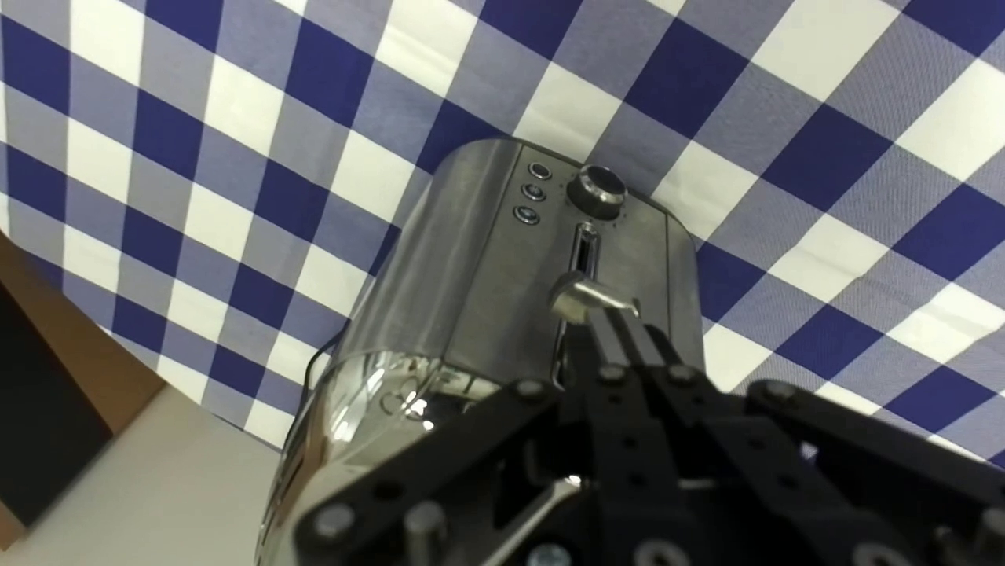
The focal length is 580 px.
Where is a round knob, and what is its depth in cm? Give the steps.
Position in the image: (598, 190)
Edge pixels: (577, 174), (620, 212)
Apparent size = sqrt((620 - 577)^2 + (212 - 174)^2) = 57 px
Physical size ≈ 2.6 cm
Depth = focal length * physical size / apparent size = 580 * 2.6 / 57 = 26.5 cm
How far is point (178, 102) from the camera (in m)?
0.334
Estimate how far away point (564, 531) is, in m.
0.087
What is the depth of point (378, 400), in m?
0.187
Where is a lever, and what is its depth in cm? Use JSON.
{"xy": [582, 295], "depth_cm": 18.7}
